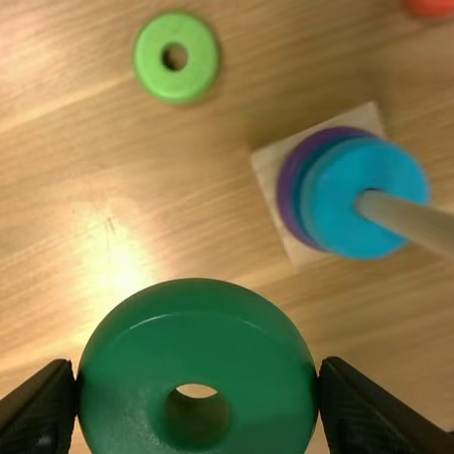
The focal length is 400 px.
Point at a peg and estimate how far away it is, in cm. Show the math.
Pixel: (439, 232)
Edges: (429, 249), (443, 211)
Apparent size = √((443 − 429)² + (249 − 211)²) = 40 px
Physical size ≈ 1.4 cm
Depth = focal length × physical size ÷ apparent size = 400 × 1.4 ÷ 40 = 14.0 cm
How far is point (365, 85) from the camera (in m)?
0.257
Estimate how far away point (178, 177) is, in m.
0.274
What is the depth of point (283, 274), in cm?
29.0
